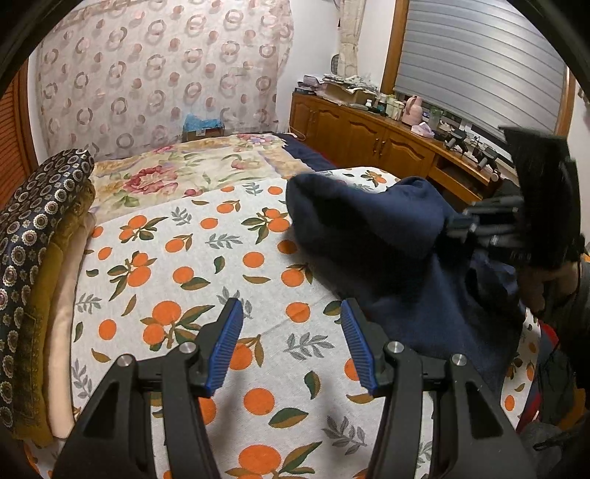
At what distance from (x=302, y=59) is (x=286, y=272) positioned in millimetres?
2303

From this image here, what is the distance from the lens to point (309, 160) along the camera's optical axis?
110.7 cm

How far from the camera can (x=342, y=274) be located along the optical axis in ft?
0.688

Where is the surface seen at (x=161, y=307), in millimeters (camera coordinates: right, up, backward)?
(-118, -56, -172)

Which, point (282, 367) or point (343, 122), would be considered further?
point (343, 122)

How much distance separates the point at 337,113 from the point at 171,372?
185.9 cm

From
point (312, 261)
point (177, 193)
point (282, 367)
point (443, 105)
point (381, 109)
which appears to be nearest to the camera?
point (282, 367)

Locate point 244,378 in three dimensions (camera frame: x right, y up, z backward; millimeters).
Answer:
(-36, -100, -144)

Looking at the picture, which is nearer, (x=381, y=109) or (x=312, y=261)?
(x=312, y=261)

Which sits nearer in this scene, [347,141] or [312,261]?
[312,261]

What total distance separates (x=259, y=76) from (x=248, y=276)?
204.3 cm

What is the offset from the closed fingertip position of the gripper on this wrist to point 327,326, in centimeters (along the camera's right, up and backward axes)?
(3.0, -3.6, -5.6)

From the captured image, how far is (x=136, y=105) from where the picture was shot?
47.94 inches

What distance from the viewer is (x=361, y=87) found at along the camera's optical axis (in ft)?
4.564

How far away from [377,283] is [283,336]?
94 millimetres

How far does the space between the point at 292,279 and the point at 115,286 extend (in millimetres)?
185

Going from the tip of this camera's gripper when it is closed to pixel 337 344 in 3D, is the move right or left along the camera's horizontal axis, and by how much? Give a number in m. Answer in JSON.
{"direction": "right", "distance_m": 0.037}

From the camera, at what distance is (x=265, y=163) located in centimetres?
102.0

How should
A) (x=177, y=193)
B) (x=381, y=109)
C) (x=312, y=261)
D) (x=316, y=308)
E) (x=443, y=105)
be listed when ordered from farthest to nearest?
(x=381, y=109) > (x=443, y=105) > (x=177, y=193) > (x=312, y=261) > (x=316, y=308)

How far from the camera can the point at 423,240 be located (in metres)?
0.164

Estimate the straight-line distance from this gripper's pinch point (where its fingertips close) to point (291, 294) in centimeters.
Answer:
7.6

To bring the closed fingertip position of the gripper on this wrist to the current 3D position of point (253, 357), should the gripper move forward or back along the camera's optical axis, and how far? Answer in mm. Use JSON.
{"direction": "forward", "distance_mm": 28}

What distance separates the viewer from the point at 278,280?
214mm

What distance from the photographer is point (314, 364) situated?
160 millimetres

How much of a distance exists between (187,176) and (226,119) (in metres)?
1.185

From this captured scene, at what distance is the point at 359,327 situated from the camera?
0.291 feet

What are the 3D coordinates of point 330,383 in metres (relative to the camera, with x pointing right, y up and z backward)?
(0.029, -0.107, -0.149)
